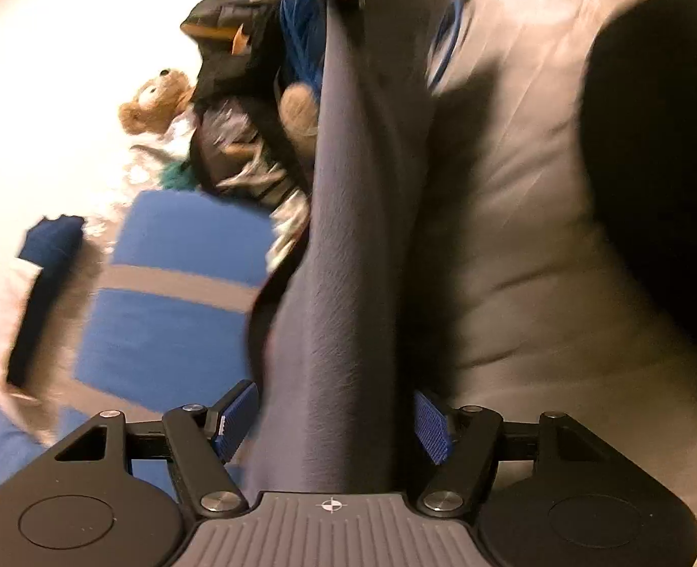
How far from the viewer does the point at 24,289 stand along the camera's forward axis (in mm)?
510

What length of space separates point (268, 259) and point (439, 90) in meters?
0.39

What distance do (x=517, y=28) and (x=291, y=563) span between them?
0.33 metres

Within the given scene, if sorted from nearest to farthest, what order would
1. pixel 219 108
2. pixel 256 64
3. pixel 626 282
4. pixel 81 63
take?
pixel 626 282 → pixel 256 64 → pixel 219 108 → pixel 81 63

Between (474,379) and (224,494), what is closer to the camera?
(224,494)

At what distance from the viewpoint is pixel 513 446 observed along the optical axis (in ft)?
0.28

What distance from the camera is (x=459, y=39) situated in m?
0.30

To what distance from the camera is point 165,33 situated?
0.95 m

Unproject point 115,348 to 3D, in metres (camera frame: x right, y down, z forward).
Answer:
(-0.364, 0.099, 0.502)

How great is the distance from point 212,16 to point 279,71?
0.53 m

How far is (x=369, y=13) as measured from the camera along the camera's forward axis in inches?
6.66

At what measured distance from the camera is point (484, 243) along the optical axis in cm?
18.9

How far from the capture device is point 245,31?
57.8 centimetres

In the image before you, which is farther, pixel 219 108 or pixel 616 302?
pixel 219 108

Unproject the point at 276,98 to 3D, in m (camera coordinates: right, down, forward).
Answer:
(-0.116, -0.310, 0.568)

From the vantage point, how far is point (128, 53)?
2.936 ft

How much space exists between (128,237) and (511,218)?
62.9cm

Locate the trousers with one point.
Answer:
(348, 265)
